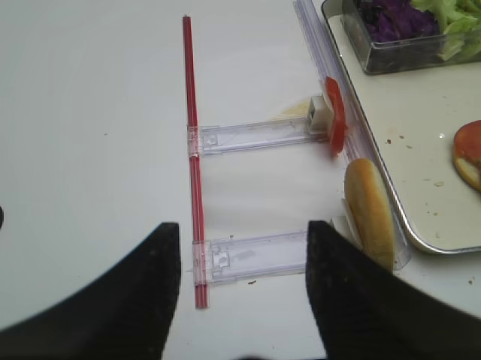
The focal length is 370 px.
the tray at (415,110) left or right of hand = right
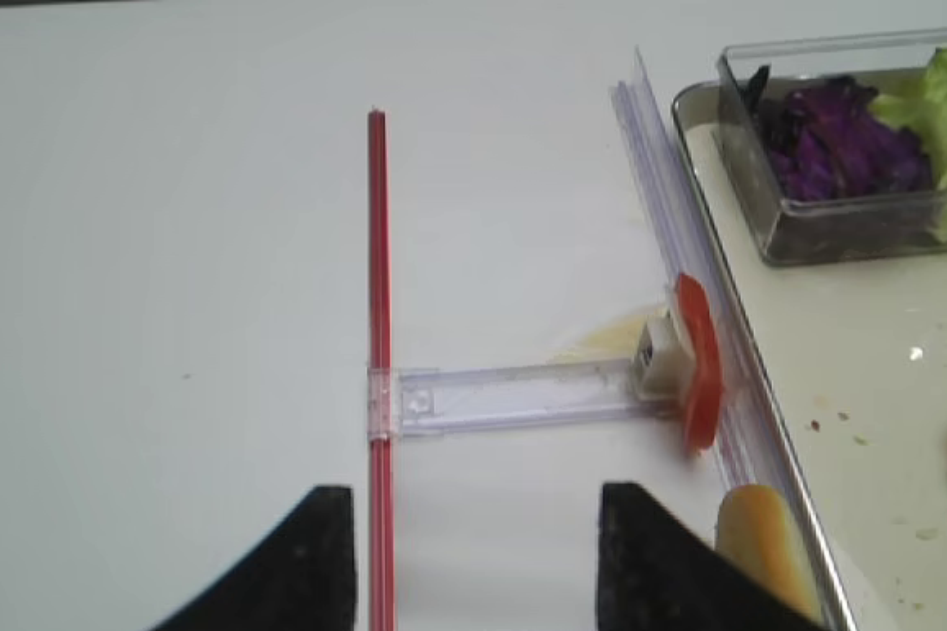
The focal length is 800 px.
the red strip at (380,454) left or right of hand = left
